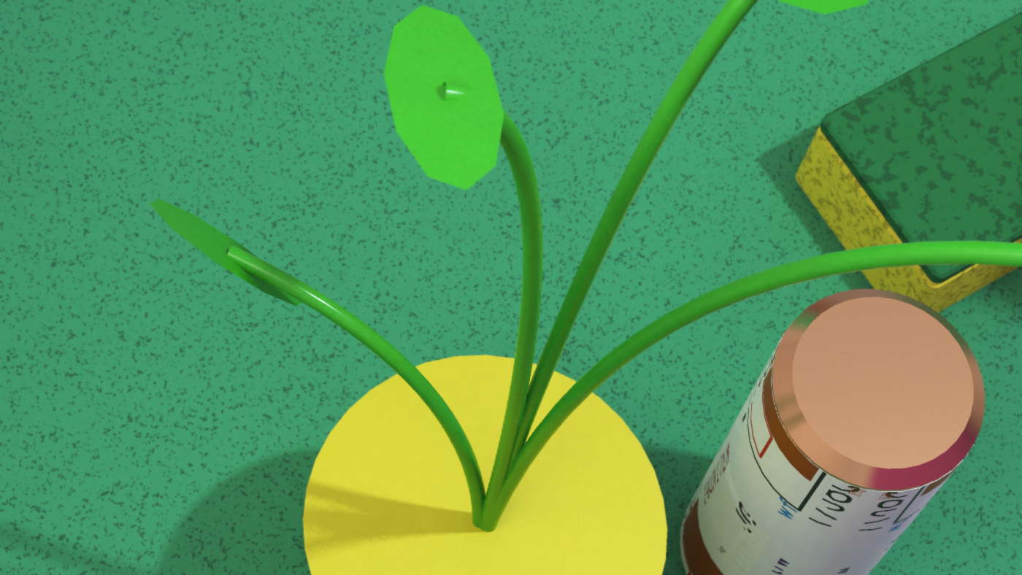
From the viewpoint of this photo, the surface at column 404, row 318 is 716 mm away.
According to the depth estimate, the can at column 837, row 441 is 569 mm from the camera.
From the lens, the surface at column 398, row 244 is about 726 mm away.
